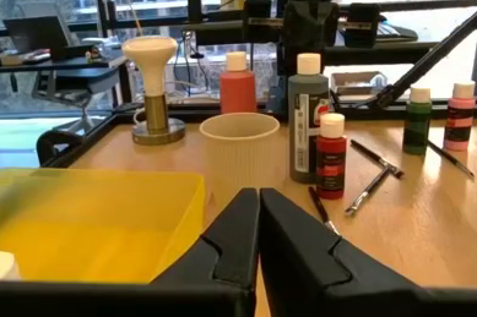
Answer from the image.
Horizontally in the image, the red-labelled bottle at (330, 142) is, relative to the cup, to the right.
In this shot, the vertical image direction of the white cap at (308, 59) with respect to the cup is up.
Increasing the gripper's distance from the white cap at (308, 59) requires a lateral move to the left.
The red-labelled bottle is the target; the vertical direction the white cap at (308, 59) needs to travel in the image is down.
